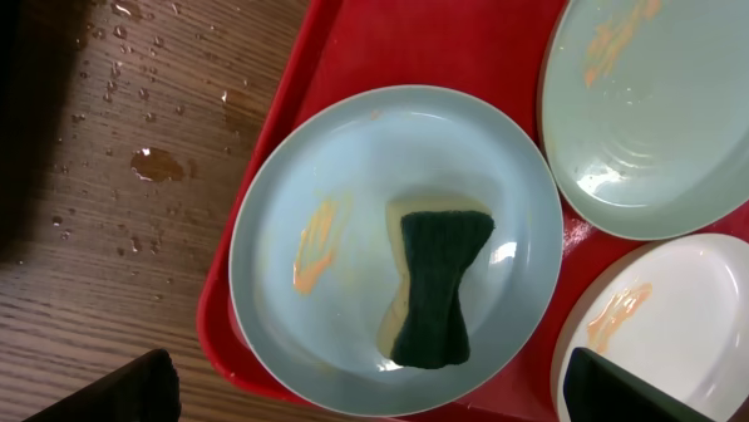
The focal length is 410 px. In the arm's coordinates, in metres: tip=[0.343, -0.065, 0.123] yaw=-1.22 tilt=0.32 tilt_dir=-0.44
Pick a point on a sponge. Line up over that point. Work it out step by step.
Sponge: pixel (439, 238)
Where the gripper would land: (313, 234)
Gap right in the picture ≈ 0.059 m
Gap up in the picture ≈ 0.003 m
Picture right, in the arm's axes = (cos(yaw), sin(yaw)) = (cos(-1.22), sin(-1.22)) = (0.344, -0.939)
Picture up, in the arm's axes = (-sin(yaw), cos(yaw)) = (0.939, 0.344)
Move = gap right × picture right + gap up × picture up = 0.059 × (0.344, -0.939) + 0.003 × (0.939, 0.344) = (0.023, -0.054) m
Goal = tip + move = (0.343, -0.065) + (0.023, -0.054) = (0.366, -0.119) m
Distance to move = √(0.023² + (-0.054)²) = 0.059 m
Lined up to begin with (within 0.02 m)? 0.059 ≥ 0.02, so no
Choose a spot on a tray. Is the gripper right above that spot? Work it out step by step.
Tray: pixel (467, 45)
Where the gripper would land: (313, 234)
Gap right in the picture ≈ 0.082 m
Gap up in the picture ≈ 0.099 m
Picture right, in the arm's axes = (cos(yaw), sin(yaw)) = (cos(-1.22), sin(-1.22)) = (0.344, -0.939)
Picture up, in the arm's axes = (-sin(yaw), cos(yaw)) = (0.939, 0.344)
Move = gap right × picture right + gap up × picture up = 0.082 × (0.344, -0.939) + 0.099 × (0.939, 0.344) = (0.121, -0.043) m
Goal = tip + move = (0.343, -0.065) + (0.121, -0.043) = (0.464, -0.108) m
Distance to move = √(0.121² + (-0.043)²) = 0.128 m
Lined up (within 0.02 m)? 0.128 ≥ 0.02, so no
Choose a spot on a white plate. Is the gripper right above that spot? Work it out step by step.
White plate: pixel (690, 343)
Where the gripper would land: (313, 234)
Gap right in the picture ≈ 0.282 m
Gap up in the picture ≈ -0.099 m
Picture right, in the arm's axes = (cos(yaw), sin(yaw)) = (cos(-1.22), sin(-1.22)) = (0.344, -0.939)
Picture up, in the arm's axes = (-sin(yaw), cos(yaw)) = (0.939, 0.344)
Move = gap right × picture right + gap up × picture up = 0.282 × (0.344, -0.939) + (-0.099) × (0.939, 0.344) = (0.004, -0.299) m
Goal = tip + move = (0.343, -0.065) + (0.004, -0.299) = (0.347, -0.364) m
Distance to move = √(0.004² + (-0.299)²) = 0.299 m
Lined up (within 0.02 m)? 0.299 ≥ 0.02, so no
